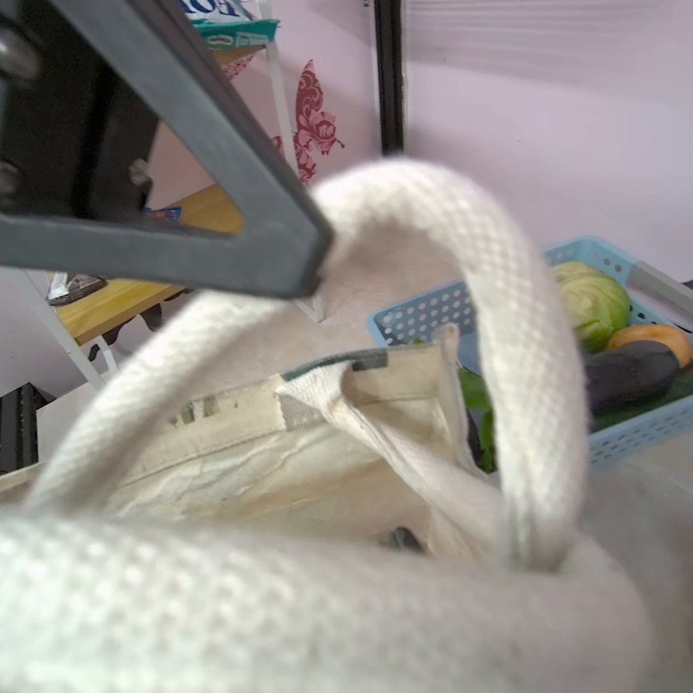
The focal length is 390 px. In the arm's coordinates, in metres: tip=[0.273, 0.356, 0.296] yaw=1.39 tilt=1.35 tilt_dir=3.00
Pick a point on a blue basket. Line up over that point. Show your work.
Blue basket: pixel (641, 439)
Going straight down, the gripper lands: below the picture
Offset right in the picture ≈ 0.257 m
Offset up in the picture ≈ 0.158 m
Picture right, in the arm's axes = (cos(yaw), sin(yaw)) = (cos(1.39), sin(1.39)) = (0.180, 0.984)
Picture up, in the arm's axes = (-sin(yaw), cos(yaw)) = (-0.984, 0.180)
Move = offset right * picture right + offset up * picture up = 0.257 * (0.180, 0.984) + 0.158 * (-0.984, 0.180) = (-0.109, 0.281) m
Goal = tip + move = (0.273, 0.356) + (-0.109, 0.281) = (0.164, 0.637) m
Distance to move = sqrt((-0.109)^2 + 0.281^2) = 0.301 m
Lined up before the move (within 0.02 m)? 0.301 >= 0.02, so no
